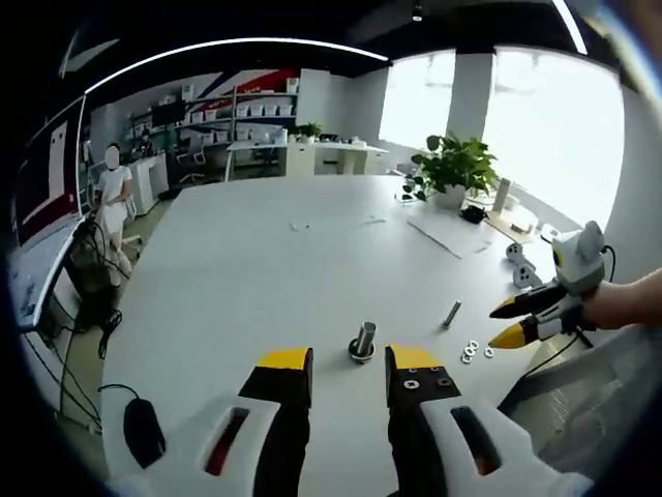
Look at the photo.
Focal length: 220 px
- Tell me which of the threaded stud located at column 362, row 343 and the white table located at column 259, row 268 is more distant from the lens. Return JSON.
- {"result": "white table"}
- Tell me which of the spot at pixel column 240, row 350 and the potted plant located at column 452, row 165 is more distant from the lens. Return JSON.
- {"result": "potted plant located at column 452, row 165"}
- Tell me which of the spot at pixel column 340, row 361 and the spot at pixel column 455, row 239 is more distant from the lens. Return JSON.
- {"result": "spot at pixel column 455, row 239"}
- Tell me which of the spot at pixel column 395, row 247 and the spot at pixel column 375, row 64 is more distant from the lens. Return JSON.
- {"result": "spot at pixel column 375, row 64"}
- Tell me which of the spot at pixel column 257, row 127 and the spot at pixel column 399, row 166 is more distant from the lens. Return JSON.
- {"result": "spot at pixel column 257, row 127"}
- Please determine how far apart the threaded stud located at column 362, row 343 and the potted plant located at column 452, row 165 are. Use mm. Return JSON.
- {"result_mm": 842}
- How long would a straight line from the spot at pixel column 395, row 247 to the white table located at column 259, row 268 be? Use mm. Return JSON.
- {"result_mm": 337}
